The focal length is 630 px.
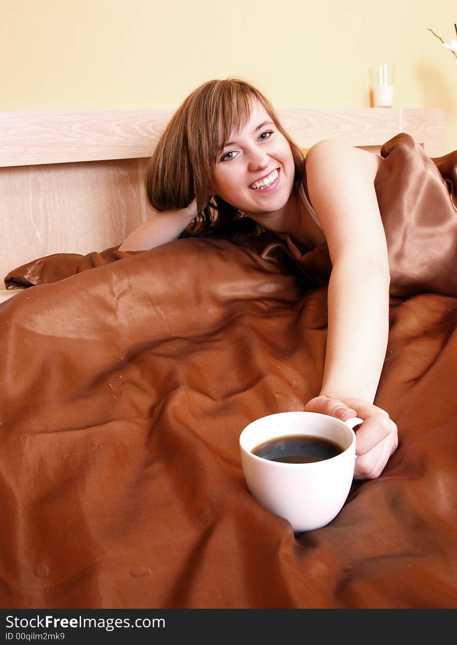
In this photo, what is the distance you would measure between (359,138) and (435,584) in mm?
1876

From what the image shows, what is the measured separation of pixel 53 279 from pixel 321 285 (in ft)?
1.97

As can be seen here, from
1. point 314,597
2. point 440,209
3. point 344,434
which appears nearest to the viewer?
point 314,597

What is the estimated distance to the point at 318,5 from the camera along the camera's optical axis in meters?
2.19

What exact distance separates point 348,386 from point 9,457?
42 centimetres

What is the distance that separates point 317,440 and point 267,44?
5.87ft

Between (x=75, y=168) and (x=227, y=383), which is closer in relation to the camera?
(x=227, y=383)

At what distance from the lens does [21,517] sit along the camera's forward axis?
2.11ft

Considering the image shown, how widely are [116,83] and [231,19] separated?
47 cm

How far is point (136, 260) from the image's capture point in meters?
1.13

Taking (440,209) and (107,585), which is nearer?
(107,585)

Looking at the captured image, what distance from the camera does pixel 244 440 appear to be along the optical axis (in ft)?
2.02

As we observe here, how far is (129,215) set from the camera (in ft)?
6.04

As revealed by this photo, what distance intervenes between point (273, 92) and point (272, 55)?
0.12m

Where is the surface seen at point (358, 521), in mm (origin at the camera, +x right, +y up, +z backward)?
(125, -191, -603)

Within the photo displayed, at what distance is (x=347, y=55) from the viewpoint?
7.53 feet

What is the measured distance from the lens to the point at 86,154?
1678 millimetres

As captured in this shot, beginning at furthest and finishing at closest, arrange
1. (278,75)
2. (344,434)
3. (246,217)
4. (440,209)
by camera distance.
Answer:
(278,75) → (246,217) → (440,209) → (344,434)

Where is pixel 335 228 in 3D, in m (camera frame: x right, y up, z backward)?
(0.19, 0.17, -1.11)

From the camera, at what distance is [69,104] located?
5.70 feet

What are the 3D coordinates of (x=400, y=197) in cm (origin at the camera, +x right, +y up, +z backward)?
(32, 23, -117)

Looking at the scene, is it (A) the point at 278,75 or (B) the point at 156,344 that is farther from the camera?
(A) the point at 278,75

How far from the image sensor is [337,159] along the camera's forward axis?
1214 mm
